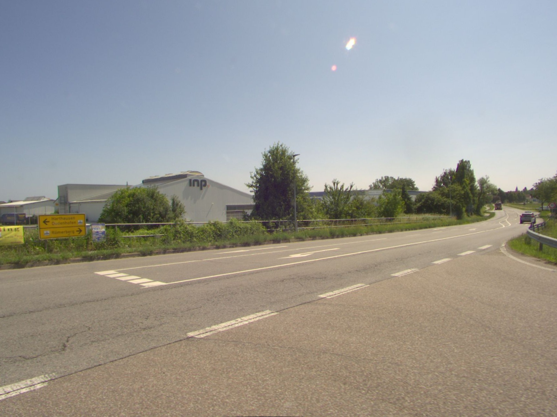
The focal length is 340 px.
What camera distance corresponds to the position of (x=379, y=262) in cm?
1120

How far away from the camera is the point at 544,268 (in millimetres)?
9839

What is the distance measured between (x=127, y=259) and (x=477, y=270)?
11683 millimetres

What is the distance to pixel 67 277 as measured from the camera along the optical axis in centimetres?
854

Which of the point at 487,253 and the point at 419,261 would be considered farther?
the point at 487,253

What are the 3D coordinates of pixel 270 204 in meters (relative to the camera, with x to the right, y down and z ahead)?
(-0.62, -0.34, 26.46)

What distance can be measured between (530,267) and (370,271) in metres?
4.72

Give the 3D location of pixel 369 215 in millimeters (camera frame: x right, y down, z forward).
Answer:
(10131, 821, 38681)

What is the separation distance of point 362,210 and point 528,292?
31165 millimetres

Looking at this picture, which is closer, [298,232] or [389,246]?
[389,246]

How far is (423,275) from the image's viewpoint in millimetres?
8773

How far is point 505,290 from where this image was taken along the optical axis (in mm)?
6986

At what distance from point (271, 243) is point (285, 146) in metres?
10.1

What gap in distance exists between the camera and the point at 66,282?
782cm

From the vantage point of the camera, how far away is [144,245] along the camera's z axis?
1458cm

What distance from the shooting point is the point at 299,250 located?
15.5m

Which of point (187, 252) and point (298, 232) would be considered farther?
point (298, 232)

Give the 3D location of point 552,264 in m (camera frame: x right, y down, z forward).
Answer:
(8.16, 1.61, 10.55)

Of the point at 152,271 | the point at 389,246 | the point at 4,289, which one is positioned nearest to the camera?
the point at 4,289

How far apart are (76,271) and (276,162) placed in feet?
62.3

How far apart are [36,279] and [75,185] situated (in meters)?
60.4

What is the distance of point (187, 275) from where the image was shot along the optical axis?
28.6ft

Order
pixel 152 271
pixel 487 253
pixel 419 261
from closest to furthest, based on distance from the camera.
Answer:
pixel 152 271
pixel 419 261
pixel 487 253
